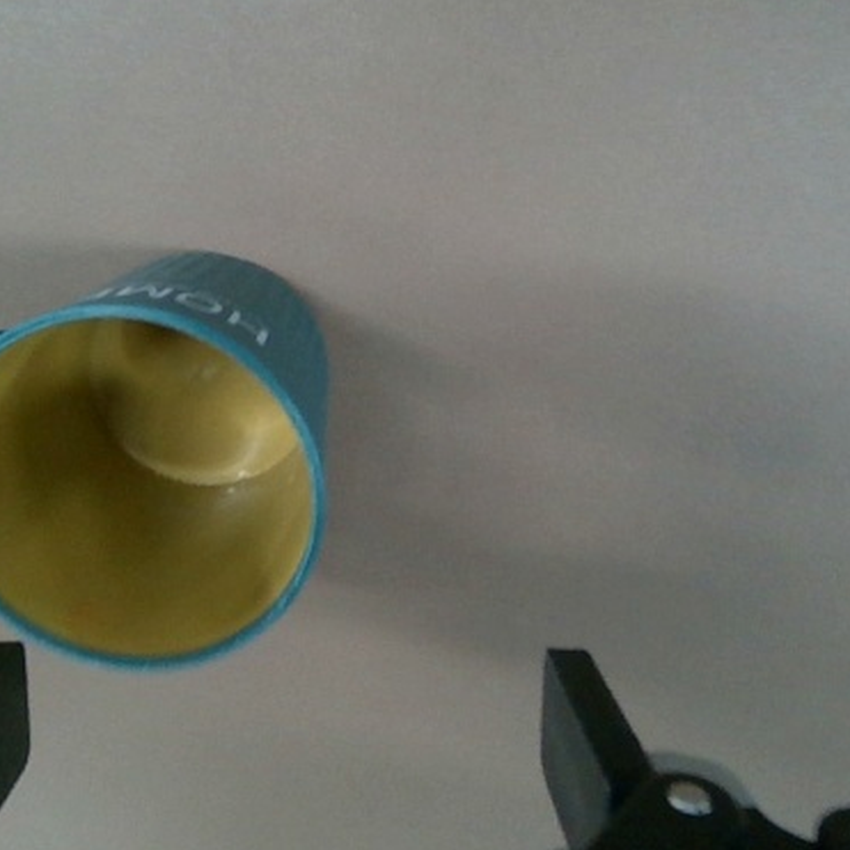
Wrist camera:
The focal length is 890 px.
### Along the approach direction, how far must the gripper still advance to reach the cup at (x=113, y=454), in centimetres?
11.0

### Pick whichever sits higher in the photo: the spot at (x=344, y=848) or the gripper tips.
the gripper tips

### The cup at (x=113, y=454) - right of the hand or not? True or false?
false

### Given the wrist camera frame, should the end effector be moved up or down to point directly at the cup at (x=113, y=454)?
up

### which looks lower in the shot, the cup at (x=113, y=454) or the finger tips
the finger tips

